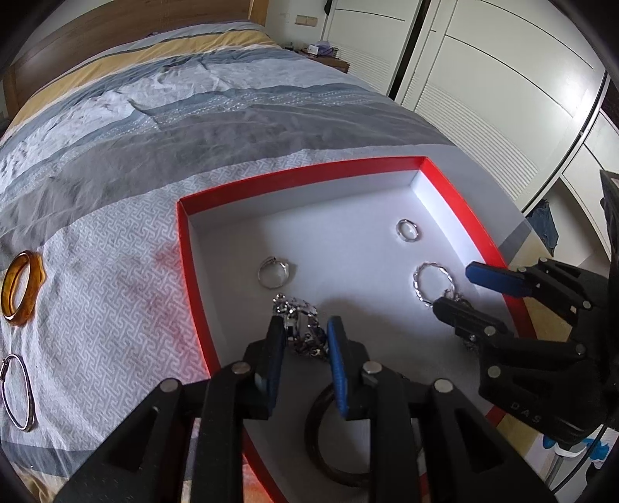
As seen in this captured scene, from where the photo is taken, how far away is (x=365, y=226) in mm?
179

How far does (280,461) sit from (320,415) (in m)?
0.035

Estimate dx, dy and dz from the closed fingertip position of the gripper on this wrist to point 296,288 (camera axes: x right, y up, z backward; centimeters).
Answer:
(-0.6, 1.8, -1.4)

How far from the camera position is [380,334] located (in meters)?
0.138

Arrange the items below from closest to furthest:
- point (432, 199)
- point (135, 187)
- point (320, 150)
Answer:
point (135, 187), point (432, 199), point (320, 150)

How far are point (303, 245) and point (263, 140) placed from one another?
0.132 metres

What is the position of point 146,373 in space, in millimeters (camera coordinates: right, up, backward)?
(-88, -62, -99)

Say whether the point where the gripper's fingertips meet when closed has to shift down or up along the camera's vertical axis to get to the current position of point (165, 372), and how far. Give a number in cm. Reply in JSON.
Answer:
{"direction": "down", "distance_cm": 2.6}

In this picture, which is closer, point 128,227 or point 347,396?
point 347,396

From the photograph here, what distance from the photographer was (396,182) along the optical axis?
7.74 inches

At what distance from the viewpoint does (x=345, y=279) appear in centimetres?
15.4

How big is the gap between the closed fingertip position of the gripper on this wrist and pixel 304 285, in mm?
25

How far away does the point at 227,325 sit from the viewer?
0.124m

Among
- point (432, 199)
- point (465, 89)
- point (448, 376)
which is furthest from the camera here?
point (465, 89)

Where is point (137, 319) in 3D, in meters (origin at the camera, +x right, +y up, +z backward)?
(-0.100, -0.034, -0.112)

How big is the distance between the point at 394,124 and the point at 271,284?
0.338 metres

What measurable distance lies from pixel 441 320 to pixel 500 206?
26.9 centimetres

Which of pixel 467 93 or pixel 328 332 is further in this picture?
pixel 467 93

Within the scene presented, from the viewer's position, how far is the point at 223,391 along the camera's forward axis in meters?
0.061

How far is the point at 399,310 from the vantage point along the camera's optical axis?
0.489 feet

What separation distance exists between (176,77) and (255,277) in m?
0.571

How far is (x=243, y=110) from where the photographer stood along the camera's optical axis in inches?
10.39

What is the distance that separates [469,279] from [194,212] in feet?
0.658

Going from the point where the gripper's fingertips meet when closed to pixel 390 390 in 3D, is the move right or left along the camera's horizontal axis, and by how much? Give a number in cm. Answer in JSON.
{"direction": "right", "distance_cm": 2.6}

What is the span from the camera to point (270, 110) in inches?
10.70

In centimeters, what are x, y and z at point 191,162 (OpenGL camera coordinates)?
(-10.5, 9.0, -18.6)

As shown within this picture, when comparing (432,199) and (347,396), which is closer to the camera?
(347,396)
